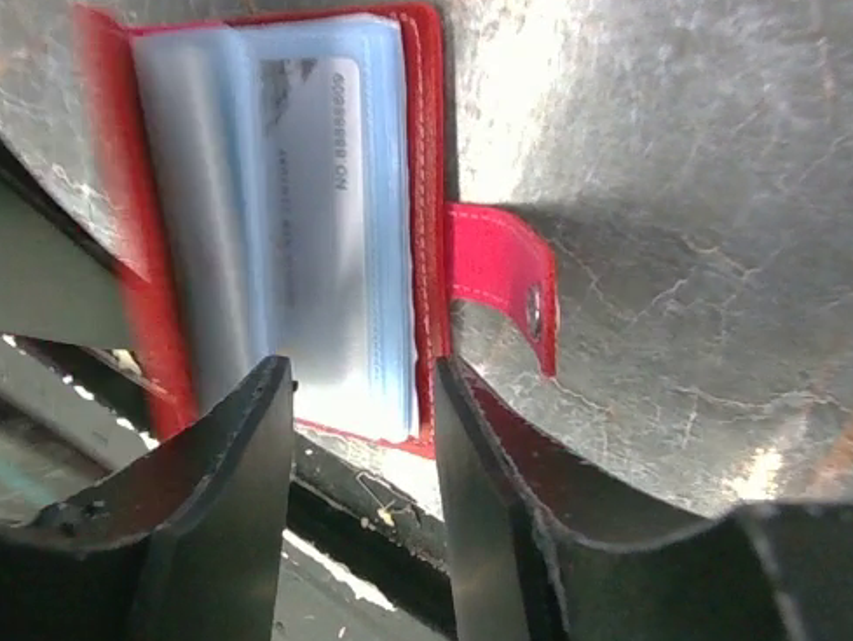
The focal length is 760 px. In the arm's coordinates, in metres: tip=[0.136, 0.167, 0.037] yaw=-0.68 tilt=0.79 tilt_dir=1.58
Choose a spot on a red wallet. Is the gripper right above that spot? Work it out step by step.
Red wallet: pixel (484, 259)
Going straight down, the gripper lands at: (434, 326)
Error right in the image ≈ 0.010 m
Error up in the image ≈ 0.017 m
Image right, in the arm's axes = (cos(yaw), sin(yaw)) = (cos(-0.68), sin(-0.68)) = (0.778, -0.629)
Image up, in the arm's axes = (-sin(yaw), cos(yaw)) = (0.629, 0.778)
Move = error right × image right + error up × image up = 0.010 × (0.778, -0.629) + 0.017 × (0.629, 0.778) = (0.018, 0.007) m
New position = tip + move = (0.136, 0.167) + (0.018, 0.007) = (0.154, 0.174) m
Length of the move = √(0.018² + 0.007²) = 0.019 m
Lined up (within 0.02 m)? 0.019 < 0.02, so yes
